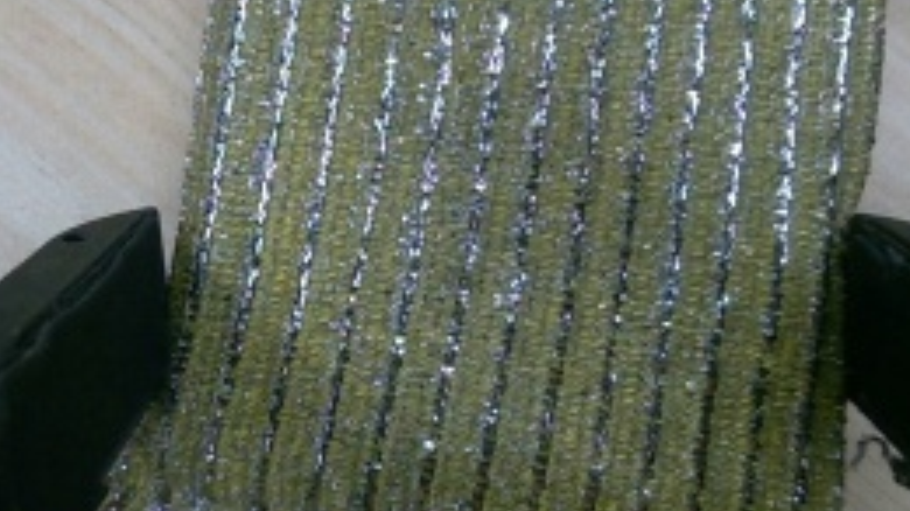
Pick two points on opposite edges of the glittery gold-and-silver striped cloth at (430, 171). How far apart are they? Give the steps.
Actual size ≈ 7.9 cm
Edge pixels: (194, 157), (854, 198)
Apparent size = √((854 - 194)² + (198 - 157)²) = 661 px
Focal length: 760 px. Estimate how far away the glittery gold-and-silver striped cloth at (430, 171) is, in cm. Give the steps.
Depth = focal length × actual size / apparent size = 760 × 7.9 / 661 = 9.1 cm
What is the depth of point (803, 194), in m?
0.09
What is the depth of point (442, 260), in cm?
8.9
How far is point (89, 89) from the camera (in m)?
0.11
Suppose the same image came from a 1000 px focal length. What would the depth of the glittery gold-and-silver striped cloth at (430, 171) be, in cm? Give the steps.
Depth = focal length × actual size / apparent size = 1000 × 7.9 / 661 = 12.0 cm
